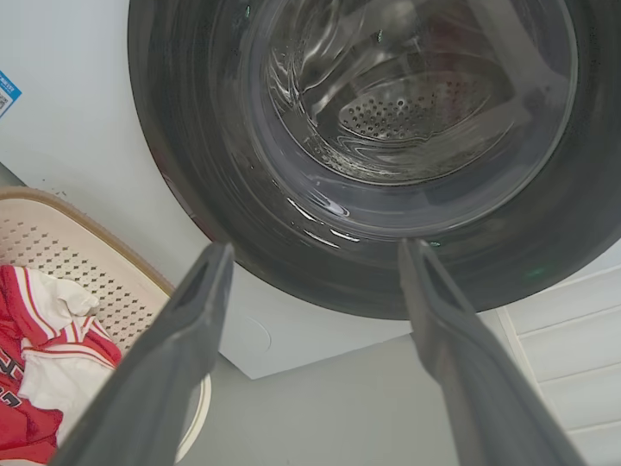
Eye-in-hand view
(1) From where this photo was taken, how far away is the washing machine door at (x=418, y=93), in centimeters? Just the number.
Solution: 43.1
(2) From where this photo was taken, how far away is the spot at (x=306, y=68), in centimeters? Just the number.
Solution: 43.8
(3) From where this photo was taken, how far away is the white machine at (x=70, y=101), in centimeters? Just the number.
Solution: 46.4
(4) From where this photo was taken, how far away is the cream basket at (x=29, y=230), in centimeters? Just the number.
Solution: 46.5
